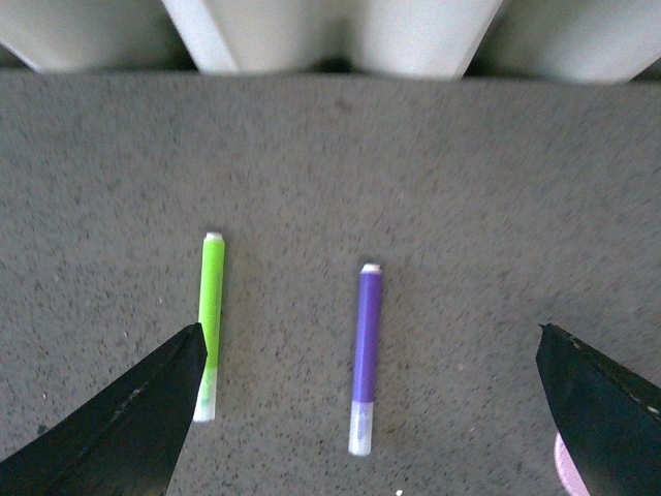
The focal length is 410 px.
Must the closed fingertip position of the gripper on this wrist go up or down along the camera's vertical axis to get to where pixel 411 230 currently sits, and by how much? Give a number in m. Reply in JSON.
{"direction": "up", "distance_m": 0.038}

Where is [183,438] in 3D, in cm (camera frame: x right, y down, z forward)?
(-3.2, 4.1, 9.0)

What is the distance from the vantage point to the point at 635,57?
312 mm

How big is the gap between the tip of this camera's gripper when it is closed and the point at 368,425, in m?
0.202

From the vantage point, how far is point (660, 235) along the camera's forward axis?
31.3 cm

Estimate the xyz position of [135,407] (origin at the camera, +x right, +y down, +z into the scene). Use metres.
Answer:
(-0.033, 0.026, 0.070)

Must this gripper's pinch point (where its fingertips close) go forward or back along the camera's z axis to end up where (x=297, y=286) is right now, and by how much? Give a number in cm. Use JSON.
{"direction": "forward", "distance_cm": 20.0}

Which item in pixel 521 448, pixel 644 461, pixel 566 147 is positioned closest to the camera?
pixel 644 461

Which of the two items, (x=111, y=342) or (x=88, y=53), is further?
(x=88, y=53)

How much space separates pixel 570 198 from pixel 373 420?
224 millimetres

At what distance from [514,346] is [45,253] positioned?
1.149ft

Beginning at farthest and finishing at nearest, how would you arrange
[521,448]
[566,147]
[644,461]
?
1. [566,147]
2. [521,448]
3. [644,461]

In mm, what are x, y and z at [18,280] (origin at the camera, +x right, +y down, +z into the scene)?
(-228, 20, 297)

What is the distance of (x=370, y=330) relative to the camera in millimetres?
288

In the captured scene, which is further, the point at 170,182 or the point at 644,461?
the point at 170,182

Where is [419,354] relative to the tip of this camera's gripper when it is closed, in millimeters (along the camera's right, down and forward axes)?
(56, 52, 195)

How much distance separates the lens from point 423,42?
0.302m

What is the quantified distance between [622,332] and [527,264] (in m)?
0.085

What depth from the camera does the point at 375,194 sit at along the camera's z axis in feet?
1.027

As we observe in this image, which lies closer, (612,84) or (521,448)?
(521,448)

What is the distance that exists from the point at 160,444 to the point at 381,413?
235 millimetres

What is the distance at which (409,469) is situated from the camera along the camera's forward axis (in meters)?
0.285

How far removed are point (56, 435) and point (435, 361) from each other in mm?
266

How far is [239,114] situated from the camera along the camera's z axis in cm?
32.1

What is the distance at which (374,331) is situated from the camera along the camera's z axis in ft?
0.945

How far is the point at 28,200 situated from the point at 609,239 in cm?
44.1

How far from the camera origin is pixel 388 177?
1.034 ft
